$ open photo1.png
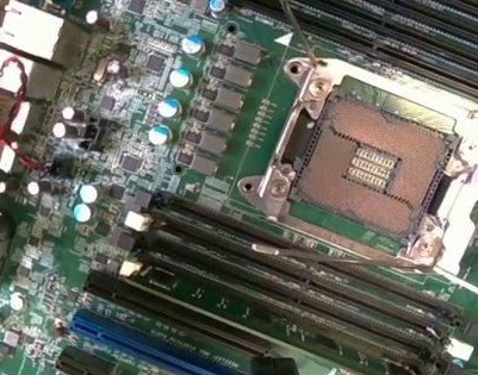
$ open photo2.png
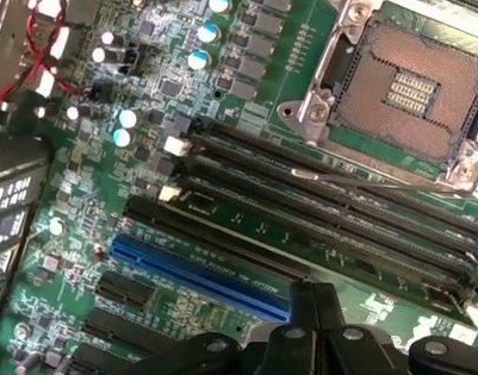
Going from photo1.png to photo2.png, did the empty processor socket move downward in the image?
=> No.
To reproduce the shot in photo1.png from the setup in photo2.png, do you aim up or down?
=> Up.
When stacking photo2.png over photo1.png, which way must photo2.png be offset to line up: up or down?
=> Down.
